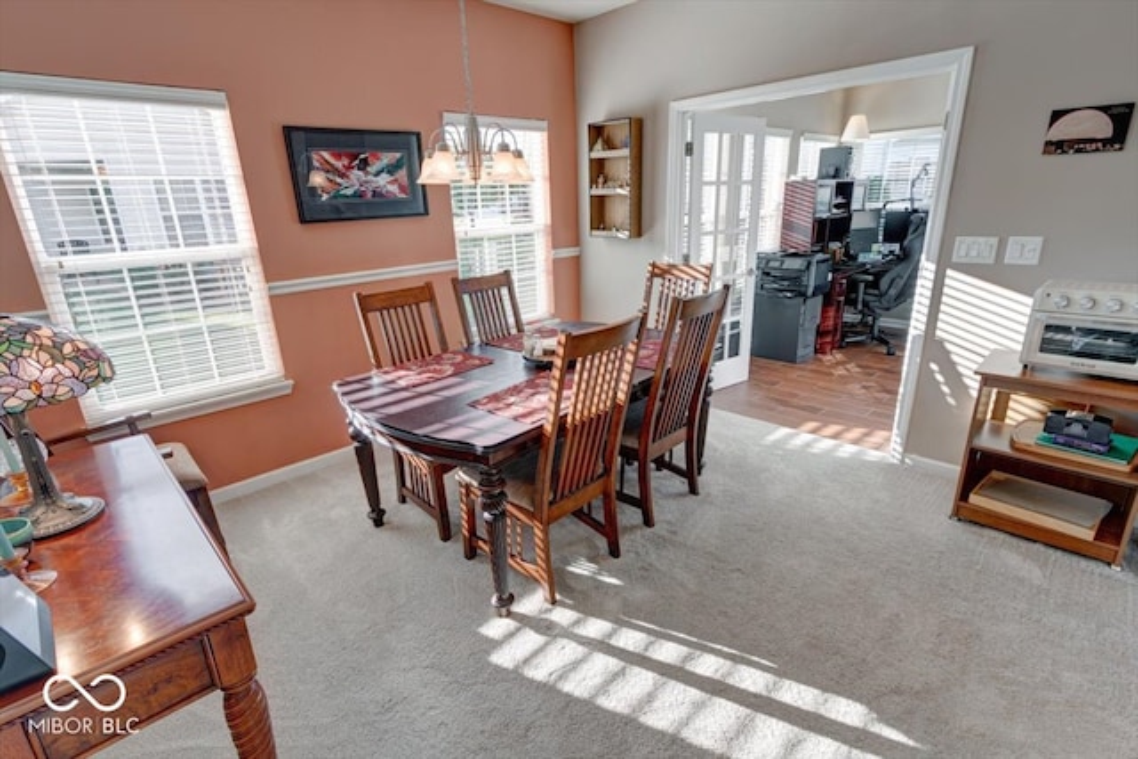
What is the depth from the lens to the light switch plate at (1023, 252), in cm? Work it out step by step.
Opposite edges: (1004, 250), (1042, 250)
Actual size parallel to the image plane: about 17.2 cm
Size in the image = 1042 - 1004 = 38 px
Focal length: about 540 px
Depth = focal length * actual size / size in the image = 540 * 17.2 / 38 = 244.4 cm
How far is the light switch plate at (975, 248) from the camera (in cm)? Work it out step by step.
Opposite edges: (952, 250), (997, 251)
Actual size parallel to the image plane: about 21.4 cm
Size in the image = sqrt((997 - 952)^2 + (251 - 250)^2) = 45 px
Depth = focal length * actual size / size in the image = 540 * 21.4 / 45 = 256.8 cm
